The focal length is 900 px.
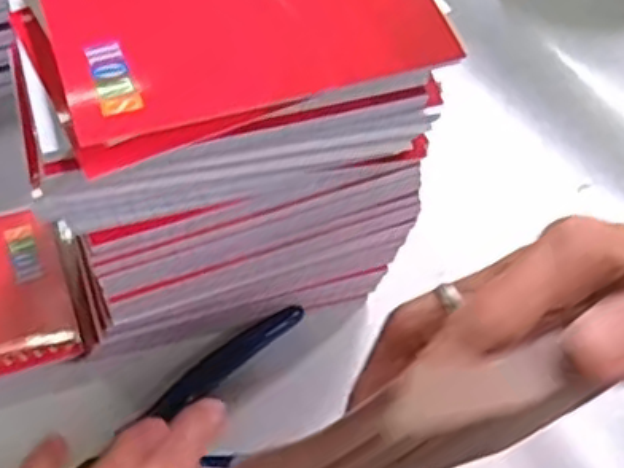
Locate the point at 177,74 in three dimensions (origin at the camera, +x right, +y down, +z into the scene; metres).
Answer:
(-0.044, -0.052, 0.288)

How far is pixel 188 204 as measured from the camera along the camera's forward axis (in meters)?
0.311

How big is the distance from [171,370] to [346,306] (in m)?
0.084

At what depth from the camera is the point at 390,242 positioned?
38.1cm

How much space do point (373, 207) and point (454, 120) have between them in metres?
0.143

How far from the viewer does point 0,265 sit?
15.56 inches

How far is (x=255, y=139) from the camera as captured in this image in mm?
306

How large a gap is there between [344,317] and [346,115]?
0.417ft

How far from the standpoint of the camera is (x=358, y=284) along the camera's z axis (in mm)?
397

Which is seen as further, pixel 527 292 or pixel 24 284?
pixel 24 284

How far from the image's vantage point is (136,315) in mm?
347

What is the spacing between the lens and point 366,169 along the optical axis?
1.079 ft

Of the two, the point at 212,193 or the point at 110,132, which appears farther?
the point at 212,193

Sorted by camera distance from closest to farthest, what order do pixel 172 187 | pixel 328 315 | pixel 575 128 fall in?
1. pixel 172 187
2. pixel 328 315
3. pixel 575 128

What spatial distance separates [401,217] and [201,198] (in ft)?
0.312

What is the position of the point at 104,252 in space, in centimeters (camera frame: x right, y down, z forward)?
(-7.3, 0.6, 31.0)

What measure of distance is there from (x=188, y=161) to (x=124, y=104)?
0.033 metres

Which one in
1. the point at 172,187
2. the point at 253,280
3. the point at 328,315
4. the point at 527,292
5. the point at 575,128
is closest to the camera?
the point at 527,292

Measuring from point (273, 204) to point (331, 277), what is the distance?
67 mm

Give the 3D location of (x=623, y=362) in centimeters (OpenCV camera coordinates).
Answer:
(7.5, 3.1, 22.6)

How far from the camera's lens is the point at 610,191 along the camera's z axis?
453mm

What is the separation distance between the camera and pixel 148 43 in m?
0.293

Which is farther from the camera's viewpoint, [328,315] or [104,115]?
[328,315]
